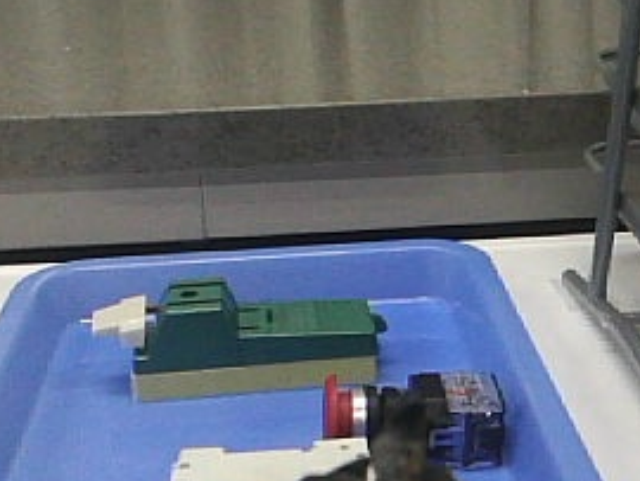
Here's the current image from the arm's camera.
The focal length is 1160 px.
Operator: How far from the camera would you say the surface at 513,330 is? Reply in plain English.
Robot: Its depth is about 55.9 cm.
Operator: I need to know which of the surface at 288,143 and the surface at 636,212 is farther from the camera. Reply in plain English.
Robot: The surface at 288,143 is the farther one.
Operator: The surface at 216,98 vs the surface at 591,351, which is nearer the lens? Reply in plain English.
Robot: I'd say the surface at 591,351.
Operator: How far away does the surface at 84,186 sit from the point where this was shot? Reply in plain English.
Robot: It's 74.7 cm away.
